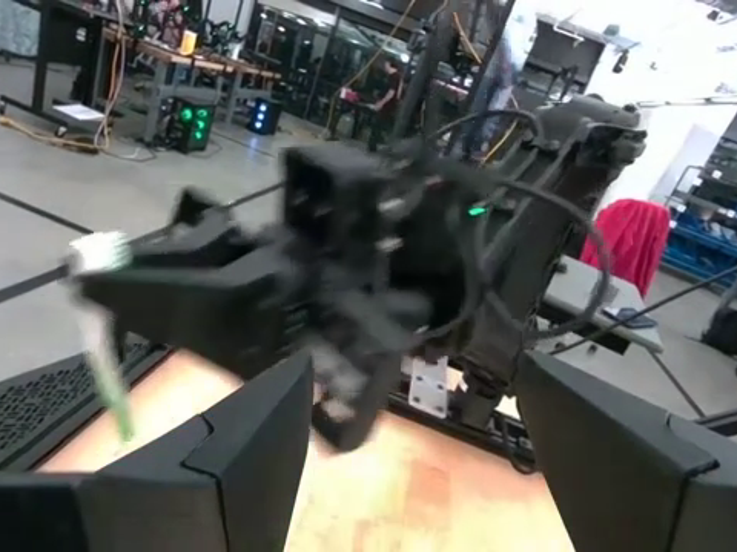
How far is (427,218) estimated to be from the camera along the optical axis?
0.908 feet

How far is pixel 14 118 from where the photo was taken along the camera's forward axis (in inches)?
142.05

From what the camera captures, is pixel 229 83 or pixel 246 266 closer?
pixel 246 266

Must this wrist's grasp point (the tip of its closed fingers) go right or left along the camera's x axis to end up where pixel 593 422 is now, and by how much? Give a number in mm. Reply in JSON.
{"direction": "right", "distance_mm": 25}

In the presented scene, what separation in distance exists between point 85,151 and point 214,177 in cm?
91.9

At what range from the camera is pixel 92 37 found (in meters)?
3.710

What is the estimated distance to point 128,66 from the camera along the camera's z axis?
412.6 cm

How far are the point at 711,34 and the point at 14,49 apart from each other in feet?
19.940

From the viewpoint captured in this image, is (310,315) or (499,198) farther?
(499,198)

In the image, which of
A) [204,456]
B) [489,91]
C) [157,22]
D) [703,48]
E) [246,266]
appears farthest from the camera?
[703,48]

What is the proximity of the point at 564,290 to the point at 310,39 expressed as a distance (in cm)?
458.5

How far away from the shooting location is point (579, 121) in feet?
1.269

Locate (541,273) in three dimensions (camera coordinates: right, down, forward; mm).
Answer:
(180, -2, 517)

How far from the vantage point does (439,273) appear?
29.0 cm

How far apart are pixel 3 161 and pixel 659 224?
13.312 ft

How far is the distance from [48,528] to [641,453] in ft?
0.218

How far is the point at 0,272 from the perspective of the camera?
6.569 feet

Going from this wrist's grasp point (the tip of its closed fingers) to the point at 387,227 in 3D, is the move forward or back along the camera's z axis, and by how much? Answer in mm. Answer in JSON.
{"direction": "forward", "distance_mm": 132}

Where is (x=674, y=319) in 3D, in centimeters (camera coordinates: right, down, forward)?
(300.4, 42.9, 484.1)

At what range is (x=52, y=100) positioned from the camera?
3830 mm

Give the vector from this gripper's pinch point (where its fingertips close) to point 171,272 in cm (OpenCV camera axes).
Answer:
(-9.0, -2.2, 9.1)

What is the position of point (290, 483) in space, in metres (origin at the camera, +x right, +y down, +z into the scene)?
(-0.014, 0.036, 0.086)

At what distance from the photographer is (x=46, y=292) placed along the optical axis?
6.493ft

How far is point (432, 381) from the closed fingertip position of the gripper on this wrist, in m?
0.584

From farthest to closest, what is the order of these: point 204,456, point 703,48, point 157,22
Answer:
1. point 703,48
2. point 157,22
3. point 204,456

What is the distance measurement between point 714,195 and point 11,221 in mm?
5546

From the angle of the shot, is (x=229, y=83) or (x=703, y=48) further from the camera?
(x=229, y=83)
